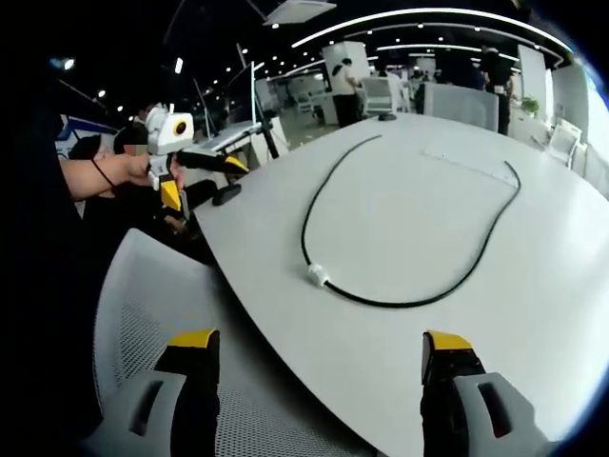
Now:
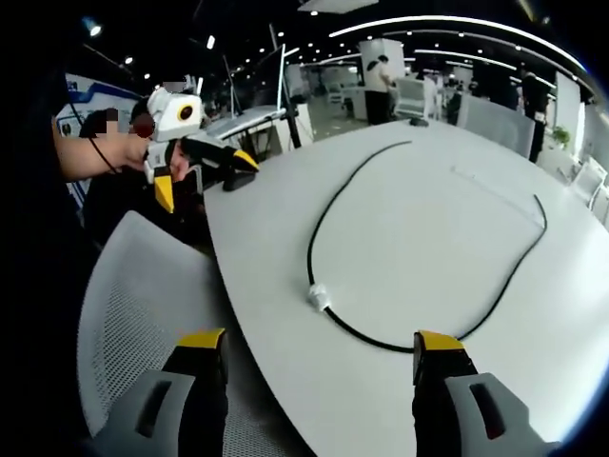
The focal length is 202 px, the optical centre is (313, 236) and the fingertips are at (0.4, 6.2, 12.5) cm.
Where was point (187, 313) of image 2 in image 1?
[197, 315]
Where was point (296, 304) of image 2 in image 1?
[297, 283]
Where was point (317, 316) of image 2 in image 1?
[318, 291]
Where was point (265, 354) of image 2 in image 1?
[277, 334]
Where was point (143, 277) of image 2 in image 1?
[150, 289]
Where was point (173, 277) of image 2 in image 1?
[178, 285]
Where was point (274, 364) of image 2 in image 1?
[287, 343]
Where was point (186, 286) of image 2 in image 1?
[191, 292]
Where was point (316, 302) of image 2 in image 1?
[316, 278]
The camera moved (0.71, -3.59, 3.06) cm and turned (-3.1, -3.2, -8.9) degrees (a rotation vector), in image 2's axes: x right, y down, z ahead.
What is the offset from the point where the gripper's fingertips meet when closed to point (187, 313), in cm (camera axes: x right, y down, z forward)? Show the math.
In image 1: (197, 315)
Lens distortion: too large to triangulate
Depth by eye ≈ 23.6 cm
Right of the camera ≈ -18.3 cm
Down from the camera ≈ 11.2 cm
Offset = (right, down, depth) - fingertips = (-18.3, 11.2, 23.6) - (0.4, 6.2, 12.5) = (-18.7, 5.0, 11.1) cm
Between the fingers? no
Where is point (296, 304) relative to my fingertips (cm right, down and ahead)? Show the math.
In image 1: (297, 283)
Lens distortion: small
With the camera's turn undone = (297, 283) rotated by (3.1, 3.2, 8.9) degrees = (302, 269)
Shift in y = 269 - 304 = -35 px
Pixels from centre = 269 - 236 = 33 px
Depth = (focal length × move down - pixels from centre × move ahead) / shift = (202 × (-3.59) - 33 × 3.06) / (-35) = (-725.18 - 100.98) / (-35) = -826.16 / (-35) = 23.6 cm
Right of the camera ≈ -2.1 cm
Down from the camera ≈ 8.3 cm
Offset = (right, down, depth) - fingertips = (-2.1, 8.3, 23.6) - (0.4, 6.2, 12.5) = (-2.5, 2.1, 11.1) cm
Between the fingers? no
